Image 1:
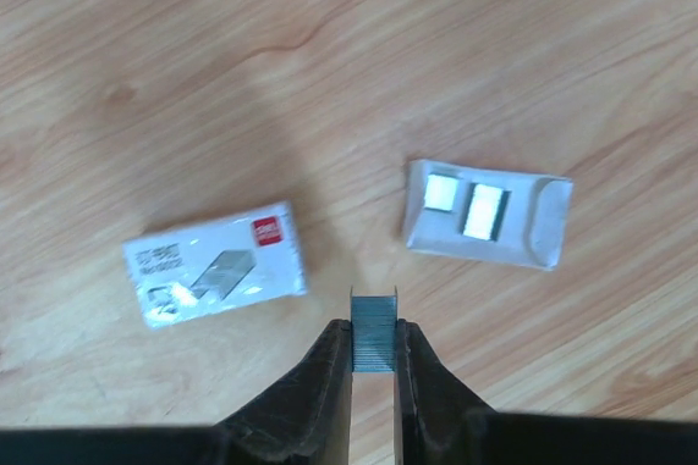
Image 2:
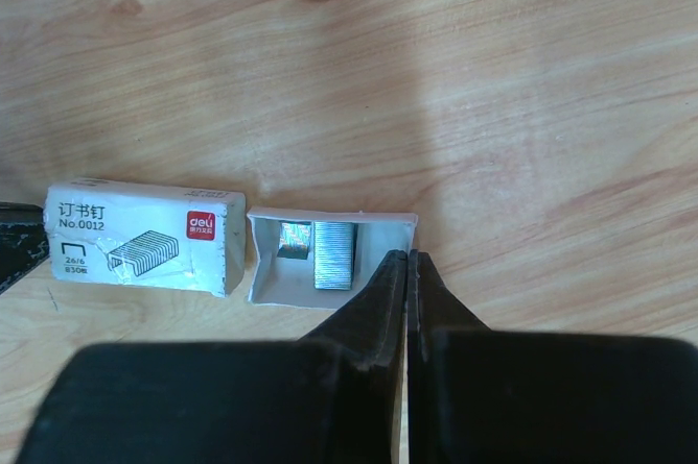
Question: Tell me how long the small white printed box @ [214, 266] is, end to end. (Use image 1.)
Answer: 2.1 inches

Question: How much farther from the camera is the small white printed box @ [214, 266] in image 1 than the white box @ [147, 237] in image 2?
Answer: 1.3 inches

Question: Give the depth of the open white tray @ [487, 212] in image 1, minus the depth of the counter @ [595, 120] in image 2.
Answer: 1.1 inches

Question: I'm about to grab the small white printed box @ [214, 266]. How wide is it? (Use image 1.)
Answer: 1.1 inches

